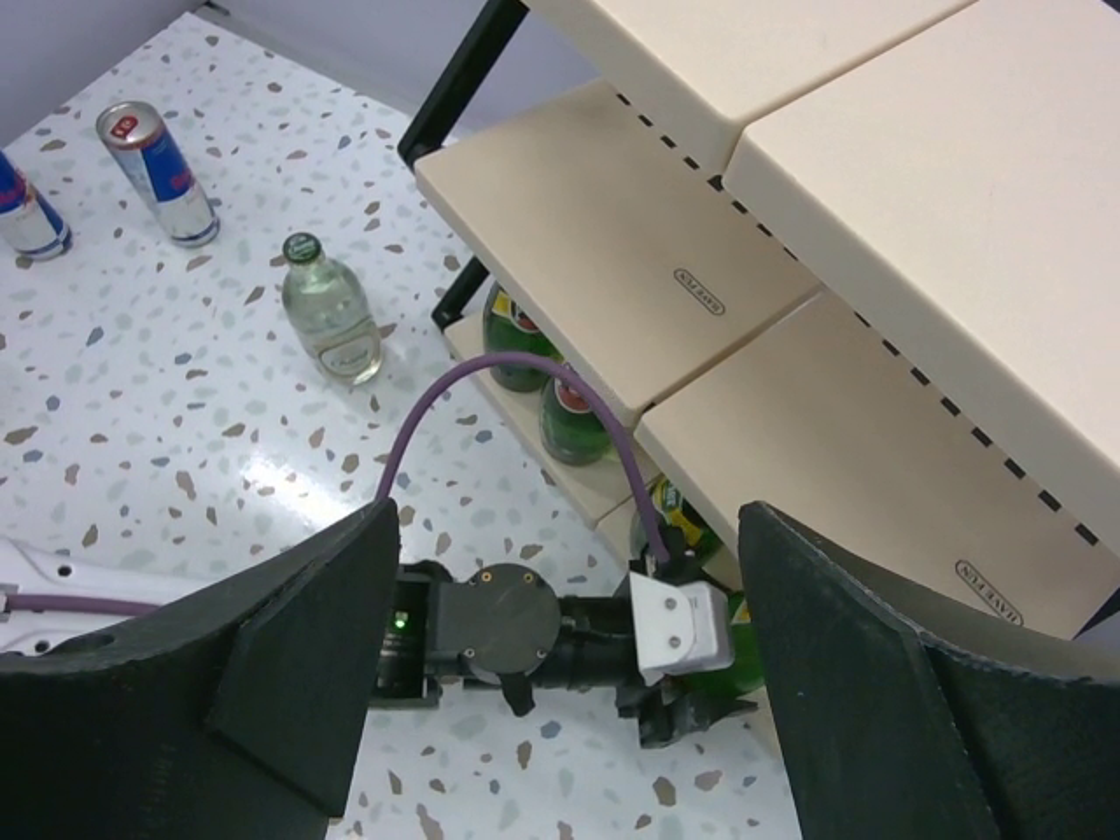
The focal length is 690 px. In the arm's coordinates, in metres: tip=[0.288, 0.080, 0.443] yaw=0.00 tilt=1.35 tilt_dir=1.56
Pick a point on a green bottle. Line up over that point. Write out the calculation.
Green bottle: at (573, 436)
Going straight down, the gripper lands at: (540, 708)
Error right in the image ~ 0.020 m
Error up in the image ~ 0.190 m
Image right, in the arm's axes = (cos(yaw), sin(yaw)) = (cos(0.00), sin(0.00)) = (1.000, 0.000)
Image up, in the arm's axes = (-sin(yaw), cos(yaw)) = (0.000, 1.000)
Move = error right * image right + error up * image up = 0.020 * (1.000, 0.000) + 0.190 * (0.000, 1.000) = (0.020, 0.190) m
Goal = tip + move = (0.288, 0.080) + (0.020, 0.190) = (0.308, 0.270) m
Length of the move = sqrt(0.020**2 + 0.190**2) = 0.191 m
Lined up already (within 0.02 m)? 0.191 >= 0.02, so no
